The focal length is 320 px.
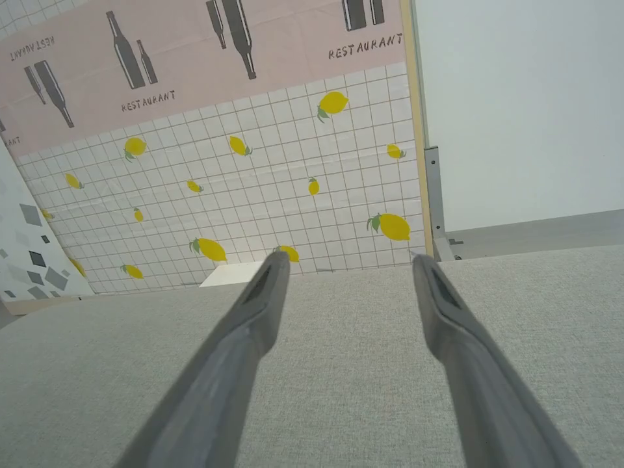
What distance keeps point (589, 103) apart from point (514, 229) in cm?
41.6

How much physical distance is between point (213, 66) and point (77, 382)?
2.461 ft

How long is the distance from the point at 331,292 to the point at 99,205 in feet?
3.348

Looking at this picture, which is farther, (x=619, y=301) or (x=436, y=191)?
(x=436, y=191)

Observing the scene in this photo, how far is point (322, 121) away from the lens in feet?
2.696

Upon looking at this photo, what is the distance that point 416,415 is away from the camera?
21.8 cm

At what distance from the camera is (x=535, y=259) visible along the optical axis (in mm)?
363

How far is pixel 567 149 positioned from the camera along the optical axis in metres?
0.871

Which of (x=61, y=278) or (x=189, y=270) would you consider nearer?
(x=189, y=270)

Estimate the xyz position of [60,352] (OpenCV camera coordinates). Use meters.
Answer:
(-0.316, 0.149, 0.422)

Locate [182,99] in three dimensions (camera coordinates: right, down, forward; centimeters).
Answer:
(-34.3, -36.1, 88.0)

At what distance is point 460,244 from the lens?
1.073m

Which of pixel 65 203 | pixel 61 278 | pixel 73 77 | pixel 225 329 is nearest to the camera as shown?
pixel 225 329

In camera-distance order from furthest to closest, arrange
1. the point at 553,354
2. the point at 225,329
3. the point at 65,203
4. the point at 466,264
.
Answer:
the point at 65,203
the point at 466,264
the point at 553,354
the point at 225,329

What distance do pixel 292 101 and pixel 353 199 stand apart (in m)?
0.303

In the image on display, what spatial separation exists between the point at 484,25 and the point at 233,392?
105.2 centimetres

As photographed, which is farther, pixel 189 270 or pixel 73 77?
pixel 189 270

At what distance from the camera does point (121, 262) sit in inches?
47.16

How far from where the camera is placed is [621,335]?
228mm

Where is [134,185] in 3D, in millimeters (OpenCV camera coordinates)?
(-547, -151, 1035)

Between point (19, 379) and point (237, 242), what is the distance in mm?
683

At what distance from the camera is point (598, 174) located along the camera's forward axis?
0.878 metres

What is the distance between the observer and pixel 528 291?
0.306 metres
